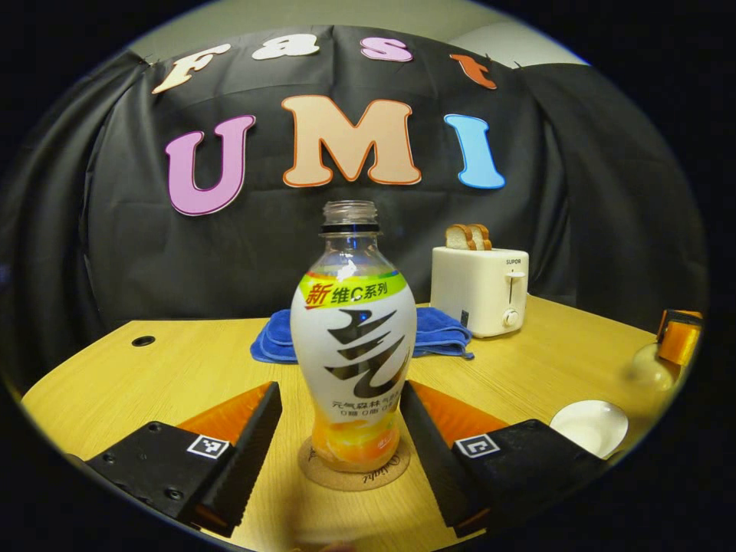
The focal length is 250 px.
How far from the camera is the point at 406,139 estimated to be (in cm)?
58.3

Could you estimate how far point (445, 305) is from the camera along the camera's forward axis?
1.516 feet

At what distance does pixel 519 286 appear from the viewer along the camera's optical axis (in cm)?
36.5

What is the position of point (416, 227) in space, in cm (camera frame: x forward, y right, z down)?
(63.6, 13.2, -14.7)

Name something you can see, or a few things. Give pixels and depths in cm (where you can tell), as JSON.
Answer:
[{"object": "round cork coaster", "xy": [353, 480]}, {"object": "wooden counter", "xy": [174, 368], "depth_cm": 25.7}, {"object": "white teacup", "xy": [589, 426]}]

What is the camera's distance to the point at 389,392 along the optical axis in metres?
0.108

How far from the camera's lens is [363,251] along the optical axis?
0.107m

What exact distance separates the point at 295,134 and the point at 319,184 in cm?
17.8

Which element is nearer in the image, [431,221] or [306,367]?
[306,367]

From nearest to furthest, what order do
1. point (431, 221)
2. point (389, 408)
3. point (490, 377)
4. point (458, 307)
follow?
point (389, 408), point (490, 377), point (458, 307), point (431, 221)

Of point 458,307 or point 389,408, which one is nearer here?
point 389,408

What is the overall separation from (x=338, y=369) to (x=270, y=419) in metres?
0.063

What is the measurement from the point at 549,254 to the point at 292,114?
3.237ft

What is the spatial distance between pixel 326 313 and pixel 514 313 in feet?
1.244

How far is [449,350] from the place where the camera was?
0.336 metres

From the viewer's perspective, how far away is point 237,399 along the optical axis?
10.6 cm

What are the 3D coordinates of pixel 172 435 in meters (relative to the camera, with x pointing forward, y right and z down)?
(0.053, -0.075, 0.073)

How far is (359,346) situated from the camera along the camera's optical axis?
0.307ft
